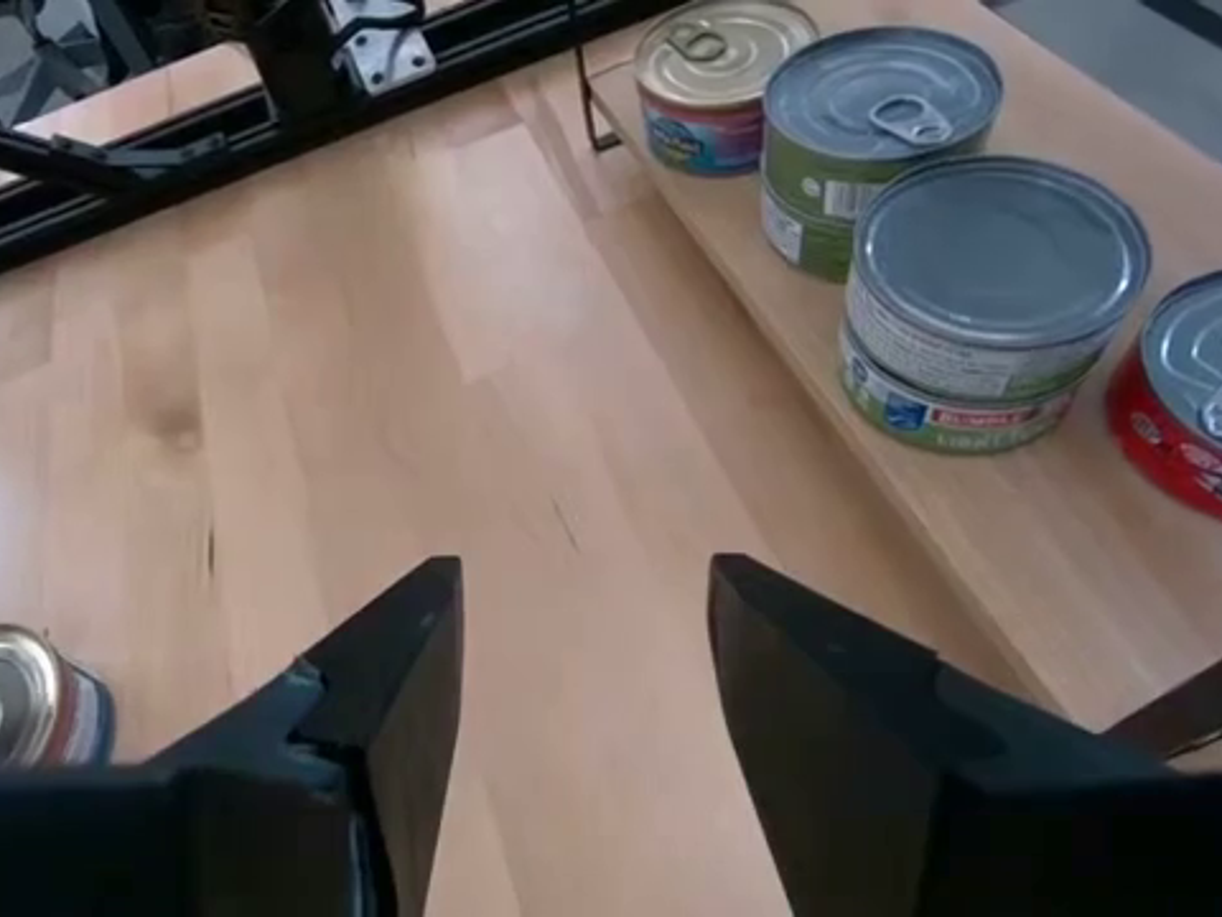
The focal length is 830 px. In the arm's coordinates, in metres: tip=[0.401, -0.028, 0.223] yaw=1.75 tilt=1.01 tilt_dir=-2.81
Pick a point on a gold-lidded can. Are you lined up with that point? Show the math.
Gold-lidded can: pixel (719, 85)
Where the gripper would land if it went straight down: (678, 886)
Error right in the picture ~ 0.063 m
Error up in the picture ~ 0.310 m
Picture right, in the arm's axes = (cos(yaw), sin(yaw)) = (cos(1.75), sin(1.75)) = (-0.178, 0.984)
Picture up, in the arm's axes = (-sin(yaw), cos(yaw)) = (-0.984, -0.178)
Move = error right * picture right + error up * picture up = 0.063 * (-0.178, 0.984) + 0.310 * (-0.984, -0.178) = (-0.316, 0.007) m
Goal = tip + move = (0.401, -0.028) + (-0.316, 0.007) = (0.085, -0.021) m
Distance to move = sqrt((-0.316)**2 + 0.007**2) = 0.316 m
Lined up (within 0.02 m)? 0.316 >= 0.02, so no
